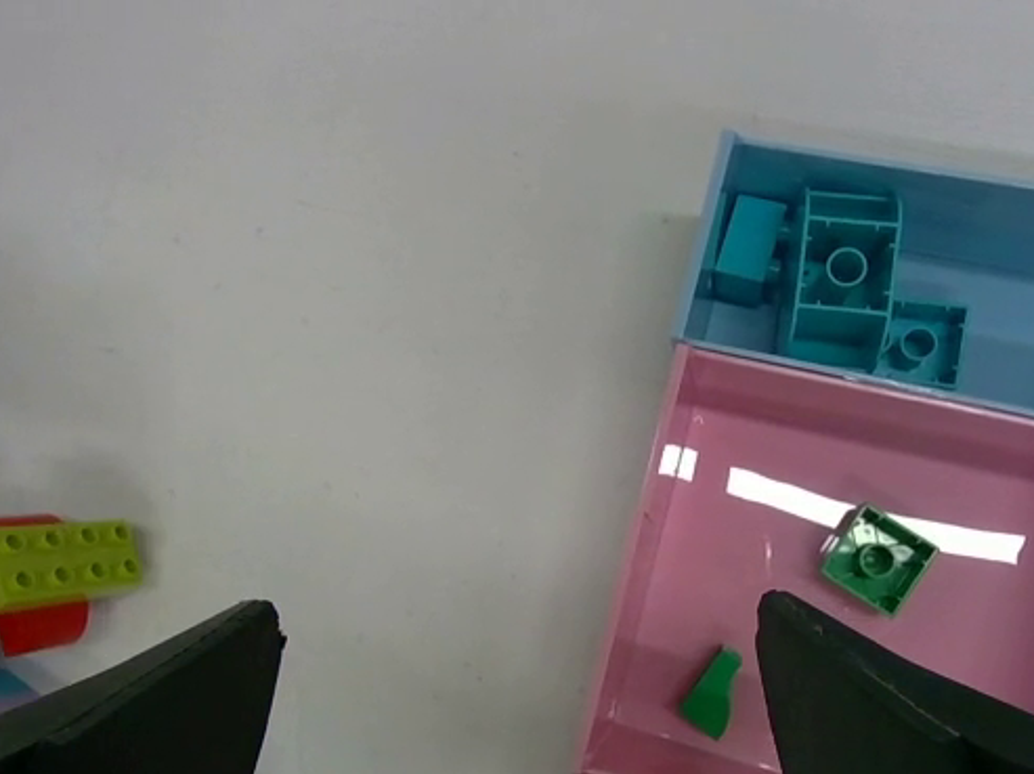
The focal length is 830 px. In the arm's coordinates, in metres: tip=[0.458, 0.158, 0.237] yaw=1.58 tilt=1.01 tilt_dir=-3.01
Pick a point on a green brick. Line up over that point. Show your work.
Green brick: at (879, 559)
Where the gripper would land: (608, 612)
Error right in the picture ≈ 0.098 m
Error up in the picture ≈ 0.019 m
Picture right, in the arm's axes = (cos(yaw), sin(yaw)) = (cos(1.58), sin(1.58)) = (-0.009, 1.000)
Picture up, in the arm's axes = (-sin(yaw), cos(yaw)) = (-1.000, -0.009)
Move = error right × picture right + error up × picture up = 0.098 × (-0.009, 1.000) + 0.019 × (-1.000, -0.009) = (-0.020, 0.098) m
New position = tip + move = (0.458, 0.158) + (-0.020, 0.098) = (0.438, 0.256) m
Length of the move = √((-0.020)² + 0.098²) = 0.100 m
Lined up before the move (within 0.02 m)? 0.100 ≥ 0.02, so no
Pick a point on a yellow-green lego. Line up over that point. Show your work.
Yellow-green lego: at (59, 563)
Where the gripper would land: (608, 612)
Error right in the picture ≈ -0.237 m
Error up in the picture ≈ 0.021 m
Picture right, in the arm's axes = (cos(yaw), sin(yaw)) = (cos(1.58), sin(1.58)) = (-0.009, 1.000)
Picture up, in the arm's axes = (-sin(yaw), cos(yaw)) = (-1.000, -0.009)
Move = error right × picture right + error up × picture up = -0.237 × (-0.009, 1.000) + 0.021 × (-1.000, -0.009) = (-0.019, -0.237) m
New position = tip + move = (0.458, 0.158) + (-0.019, -0.237) = (0.439, -0.079) m
Length of the move = √((-0.019)² + (-0.237)²) = 0.238 m
Lined up before the move (within 0.02 m)? 0.238 ≥ 0.02, so no
